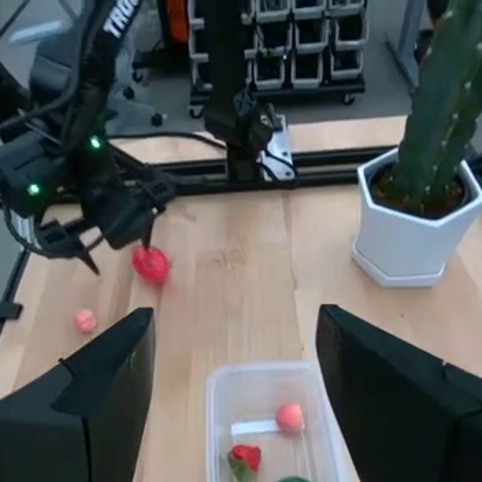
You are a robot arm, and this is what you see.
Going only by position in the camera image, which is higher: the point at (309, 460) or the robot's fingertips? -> the robot's fingertips
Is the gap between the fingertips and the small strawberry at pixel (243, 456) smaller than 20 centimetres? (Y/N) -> N
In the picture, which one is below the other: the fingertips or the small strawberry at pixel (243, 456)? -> the small strawberry at pixel (243, 456)
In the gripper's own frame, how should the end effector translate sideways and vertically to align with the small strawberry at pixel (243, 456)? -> 4.2 centimetres to the right, 30.7 centimetres down
